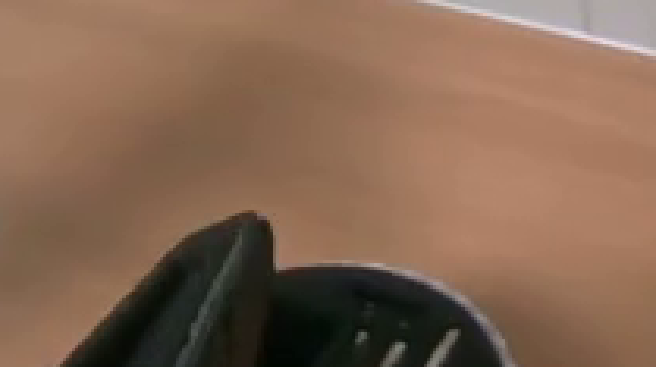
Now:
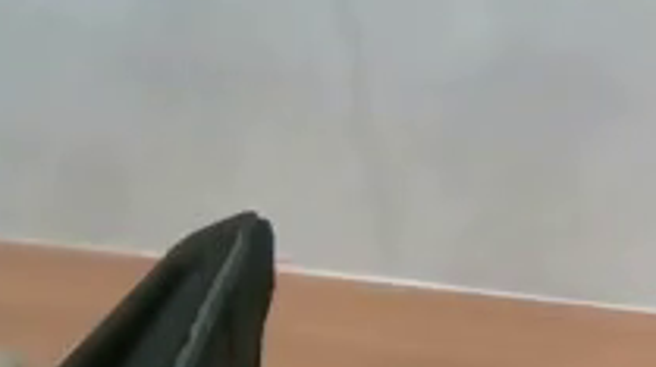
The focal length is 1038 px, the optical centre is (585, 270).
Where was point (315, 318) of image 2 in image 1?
[499, 77]
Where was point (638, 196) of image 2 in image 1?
out of view
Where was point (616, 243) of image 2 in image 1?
out of view
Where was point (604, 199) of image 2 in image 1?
out of view
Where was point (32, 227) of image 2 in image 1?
out of view
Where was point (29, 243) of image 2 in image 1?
out of view
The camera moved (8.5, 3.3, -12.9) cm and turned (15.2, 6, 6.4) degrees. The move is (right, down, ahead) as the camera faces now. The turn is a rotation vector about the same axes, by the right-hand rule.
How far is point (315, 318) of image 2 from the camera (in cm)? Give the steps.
Same point in image 1: (499, 77)
Lens distortion: small
With the camera's turn undone = (499, 77) rotated by (-15.2, -6, -6.4) degrees = (384, 371)
Disparity in x = 384 - 315 = 69 px
Pixels from centre = 384 - 585 = -201 px
Depth = (focal length · move right - pixels from centre · move ahead) / disparity = (1038 · 8.5 - (-201) · (-12.9)) / 69 = (8823 - 2592.9) / 69 = 6230.1 / 69 = 90.3 cm
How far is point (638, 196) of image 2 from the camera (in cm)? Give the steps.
Same point in image 1: out of view, so can't triangulate
Depth by eye ≈ 84.7 cm
